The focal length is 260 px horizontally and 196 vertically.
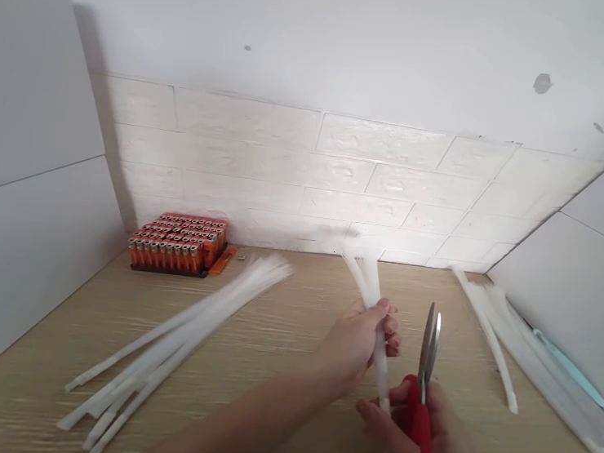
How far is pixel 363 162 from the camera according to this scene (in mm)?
391

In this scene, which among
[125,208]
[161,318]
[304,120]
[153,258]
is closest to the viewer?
[304,120]

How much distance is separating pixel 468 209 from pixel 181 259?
19.70 inches

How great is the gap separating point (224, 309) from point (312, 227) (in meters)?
0.23

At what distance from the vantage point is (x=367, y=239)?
0.51 metres

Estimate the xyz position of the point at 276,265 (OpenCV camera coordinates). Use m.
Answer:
(-0.044, 0.092, 0.481)

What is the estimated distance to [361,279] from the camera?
348 mm

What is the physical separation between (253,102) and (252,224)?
0.916 feet

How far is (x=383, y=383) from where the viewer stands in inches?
10.33

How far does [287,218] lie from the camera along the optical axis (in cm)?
49.3

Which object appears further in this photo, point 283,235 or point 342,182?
point 283,235

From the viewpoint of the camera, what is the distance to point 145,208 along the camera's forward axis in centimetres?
50.3

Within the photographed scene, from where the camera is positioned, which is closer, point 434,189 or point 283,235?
point 434,189

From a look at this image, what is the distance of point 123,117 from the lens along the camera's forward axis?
369 mm

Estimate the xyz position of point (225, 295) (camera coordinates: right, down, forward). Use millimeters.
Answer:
(-107, 128, 392)

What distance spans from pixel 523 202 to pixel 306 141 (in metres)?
0.41

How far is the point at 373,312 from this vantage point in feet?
0.95

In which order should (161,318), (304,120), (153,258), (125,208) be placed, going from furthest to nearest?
(125,208) > (153,258) > (161,318) > (304,120)

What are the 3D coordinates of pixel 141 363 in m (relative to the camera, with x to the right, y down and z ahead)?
(-0.171, 0.194, 0.315)

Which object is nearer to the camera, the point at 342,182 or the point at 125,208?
the point at 342,182

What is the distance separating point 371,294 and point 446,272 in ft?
1.00

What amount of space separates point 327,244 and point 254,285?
0.18 m

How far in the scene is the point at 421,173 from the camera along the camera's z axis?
1.303 ft
